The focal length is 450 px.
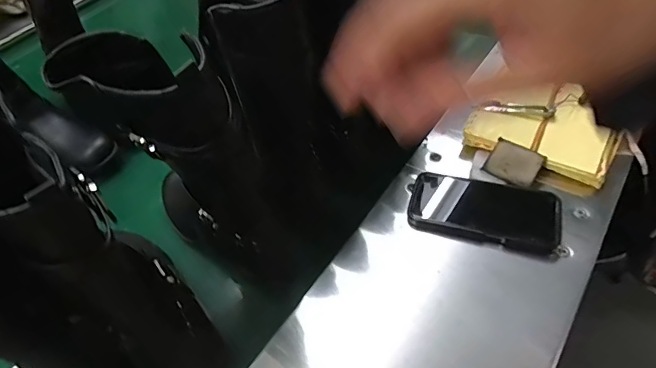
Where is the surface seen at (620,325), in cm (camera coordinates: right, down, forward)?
(71.0, 34.5, 108.9)

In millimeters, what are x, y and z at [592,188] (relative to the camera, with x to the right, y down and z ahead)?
(321, 5, 544)

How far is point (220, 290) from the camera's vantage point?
55.3 cm

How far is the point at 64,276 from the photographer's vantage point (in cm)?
27.2

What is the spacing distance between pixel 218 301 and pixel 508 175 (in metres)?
0.390

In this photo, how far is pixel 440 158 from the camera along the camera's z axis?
0.616 m

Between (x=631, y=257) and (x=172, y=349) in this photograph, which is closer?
(x=172, y=349)

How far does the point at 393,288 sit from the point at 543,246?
325mm

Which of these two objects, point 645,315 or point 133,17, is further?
point 645,315

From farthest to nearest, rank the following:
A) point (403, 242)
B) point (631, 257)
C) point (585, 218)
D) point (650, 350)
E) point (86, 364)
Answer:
1. point (631, 257)
2. point (650, 350)
3. point (403, 242)
4. point (585, 218)
5. point (86, 364)

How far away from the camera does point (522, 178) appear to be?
1.805 feet

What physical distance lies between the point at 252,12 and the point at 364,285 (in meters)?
0.526

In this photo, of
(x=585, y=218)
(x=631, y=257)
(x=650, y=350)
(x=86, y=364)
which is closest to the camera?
(x=86, y=364)

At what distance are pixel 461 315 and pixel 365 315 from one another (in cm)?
16.2

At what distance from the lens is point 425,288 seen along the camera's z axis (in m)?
0.765

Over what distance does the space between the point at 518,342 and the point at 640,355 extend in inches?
21.91

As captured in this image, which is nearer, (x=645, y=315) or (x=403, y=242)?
(x=403, y=242)

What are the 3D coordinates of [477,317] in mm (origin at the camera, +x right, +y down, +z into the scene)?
(249, 223, 746)

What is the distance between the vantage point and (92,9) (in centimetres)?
110.8

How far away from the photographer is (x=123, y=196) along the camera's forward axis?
1.941 ft

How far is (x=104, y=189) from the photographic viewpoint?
59.7 cm

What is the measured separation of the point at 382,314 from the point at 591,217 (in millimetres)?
384

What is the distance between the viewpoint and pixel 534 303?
0.699 m
